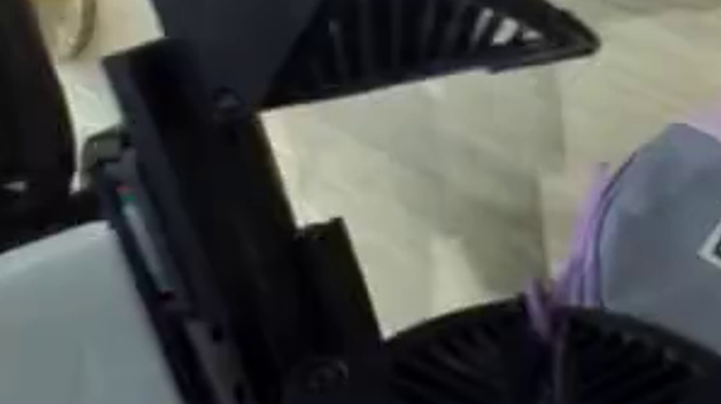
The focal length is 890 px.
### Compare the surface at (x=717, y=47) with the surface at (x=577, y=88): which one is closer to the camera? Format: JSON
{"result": "surface at (x=717, y=47)"}

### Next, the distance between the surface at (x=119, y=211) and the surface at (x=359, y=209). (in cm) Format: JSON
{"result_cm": 19.2}

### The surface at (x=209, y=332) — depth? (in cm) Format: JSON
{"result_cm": 24.9}

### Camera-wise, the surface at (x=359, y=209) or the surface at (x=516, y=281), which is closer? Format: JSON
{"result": "surface at (x=516, y=281)"}

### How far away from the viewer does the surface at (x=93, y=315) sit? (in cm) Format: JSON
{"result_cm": 24.2}

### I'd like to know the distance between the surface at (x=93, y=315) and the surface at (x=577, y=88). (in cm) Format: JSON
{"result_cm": 17.5}

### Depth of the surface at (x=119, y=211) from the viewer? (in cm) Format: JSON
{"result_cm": 23.9}

